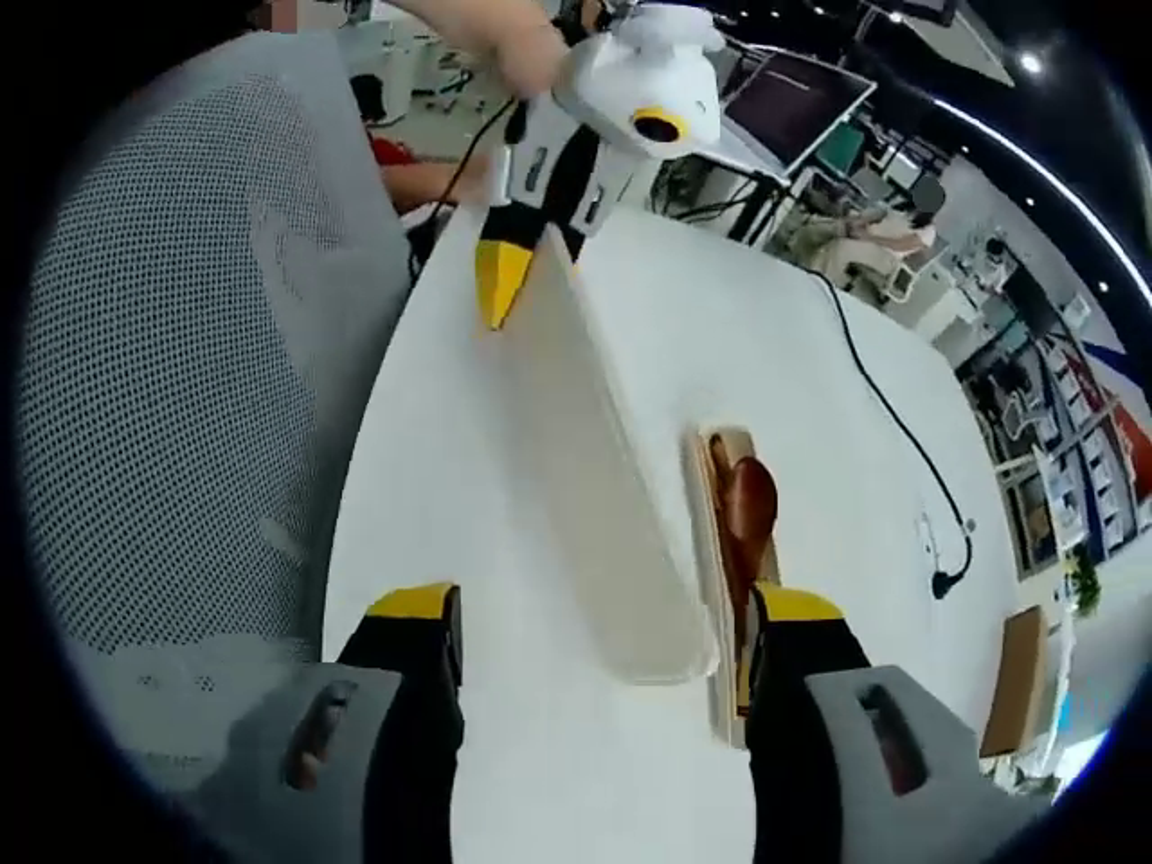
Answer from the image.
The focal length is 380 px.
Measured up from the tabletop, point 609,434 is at 10.6cm.
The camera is 22.5cm above the tabletop.
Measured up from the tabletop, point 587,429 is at 9.7cm.
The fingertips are 9.7cm off the tabletop.
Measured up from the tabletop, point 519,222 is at 12.7cm.
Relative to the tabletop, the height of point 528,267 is 10.4cm.
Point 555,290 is 11.3cm above the tabletop.
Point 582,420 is 9.7cm above the tabletop.
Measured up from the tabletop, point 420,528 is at 0.0cm.
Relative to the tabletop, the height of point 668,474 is 0.0cm.
